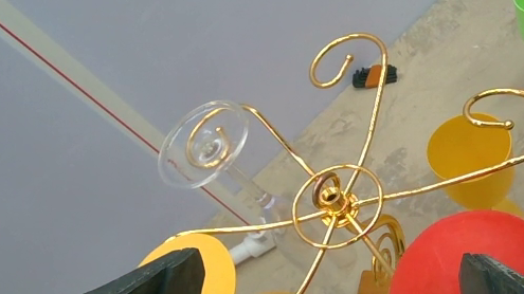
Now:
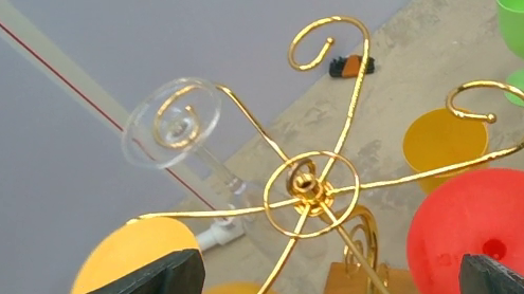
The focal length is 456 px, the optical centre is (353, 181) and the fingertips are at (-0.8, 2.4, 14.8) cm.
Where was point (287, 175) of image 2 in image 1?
[313, 189]
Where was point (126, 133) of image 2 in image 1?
[162, 155]
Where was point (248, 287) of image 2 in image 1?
out of view
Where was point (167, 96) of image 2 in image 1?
[198, 119]
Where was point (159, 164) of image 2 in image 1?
[194, 183]
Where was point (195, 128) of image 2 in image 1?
[225, 148]
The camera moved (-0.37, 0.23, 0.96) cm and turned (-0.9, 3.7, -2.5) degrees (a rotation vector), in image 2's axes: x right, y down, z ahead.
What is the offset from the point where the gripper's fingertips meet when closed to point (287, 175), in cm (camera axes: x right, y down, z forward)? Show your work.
Same point in image 1: (313, 189)
Lens distortion: small
With the camera's turn undone = (313, 189) rotated by (0.9, -3.7, 2.5) degrees = (283, 179)
Parallax in x = 283 - 287 = -4 px, too small to triangulate
Estimated depth ≈ 25.4 cm
Right of the camera = (x - centre x) * depth / focal length = (287 - 353) * 25.4 / 456 = -3.7 cm
Down from the camera = (y - centre y) * depth / focal length = (175 - 181) * 25.4 / 456 = -0.3 cm
From the fingertips = (right, down, depth) - fingertips = (-3.7, -0.3, 25.4) - (-0.8, 2.4, 14.8) = (-2.9, -2.7, 10.6) cm
Would closing now pinch that exact spot? no
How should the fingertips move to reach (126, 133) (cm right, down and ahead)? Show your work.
Same point in image 1: (162, 155)
Lens distortion: small
With the camera's turn undone = (162, 155) rotated by (0.9, -3.7, 2.5) degrees = (128, 138)
Parallax in y = 138 - 133 = 5 px, too small to triangulate
Estimated depth ≈ 29.0 cm
Right of the camera = (x - centre x) * depth / focal length = (126 - 353) * 29.0 / 456 = -14.4 cm
Down from the camera = (y - centre y) * depth / focal length = (133 - 181) * 29.0 / 456 = -3.1 cm
From the fingertips = (right, down, depth) - fingertips = (-14.4, -3.1, 29.0) - (-0.8, 2.4, 14.8) = (-13.6, -5.5, 14.2) cm
Would closing now pinch that exact spot? no
